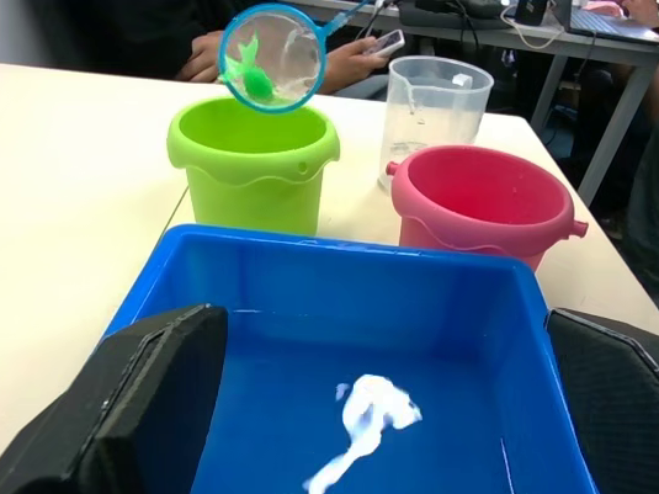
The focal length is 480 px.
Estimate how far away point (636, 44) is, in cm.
102.4
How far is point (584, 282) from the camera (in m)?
0.38
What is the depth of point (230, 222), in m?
0.31
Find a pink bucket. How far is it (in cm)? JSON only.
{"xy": [462, 197], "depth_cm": 35.5}
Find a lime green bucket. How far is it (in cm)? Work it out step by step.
Position in the image: (254, 165)
Opposite edges: (169, 155), (322, 172)
Size in the image = √((322 − 169)² + (172 − 155)²) = 154 px
Real size ≈ 9.2 cm
Distance from the camera = focal length × real size ÷ size in the image = 480 × 9.2 ÷ 154 = 28.7 cm
